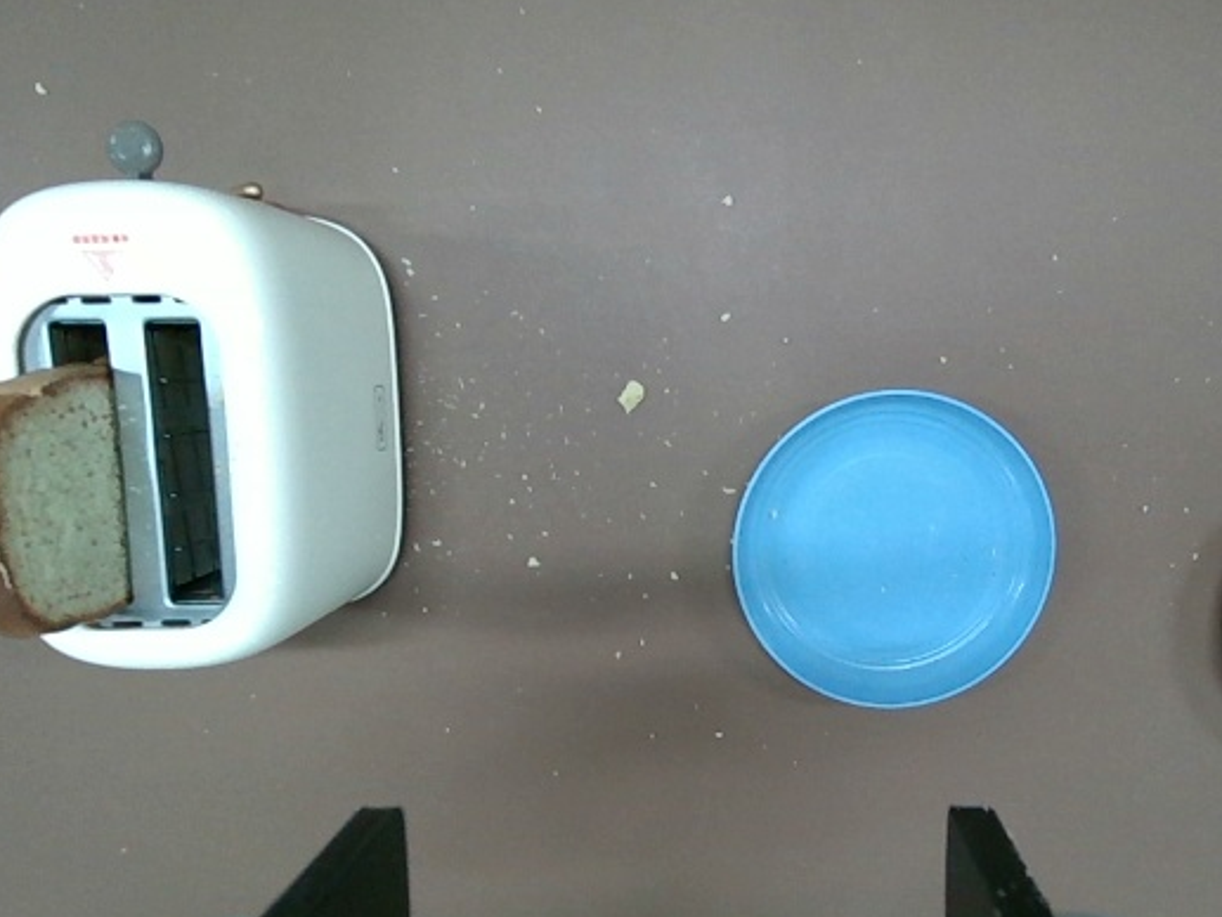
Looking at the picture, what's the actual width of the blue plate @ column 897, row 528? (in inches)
Close to 7.8 inches.
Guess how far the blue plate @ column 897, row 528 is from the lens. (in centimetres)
Looks like 57.8 centimetres.
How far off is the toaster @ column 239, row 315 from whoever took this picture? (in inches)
The camera is 15.8 inches from the toaster @ column 239, row 315.
